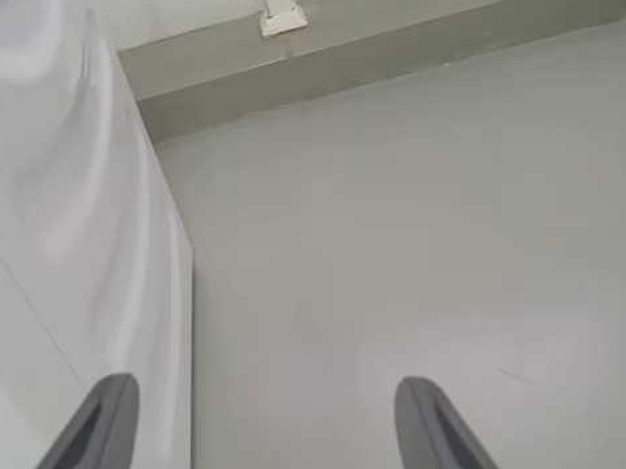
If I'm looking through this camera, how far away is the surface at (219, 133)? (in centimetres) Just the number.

108.1

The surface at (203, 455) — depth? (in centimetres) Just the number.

55.1

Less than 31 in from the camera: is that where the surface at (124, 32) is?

no

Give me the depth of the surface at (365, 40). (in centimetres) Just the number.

105.7

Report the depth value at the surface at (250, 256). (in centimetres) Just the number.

78.3

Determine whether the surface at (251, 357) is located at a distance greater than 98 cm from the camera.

no

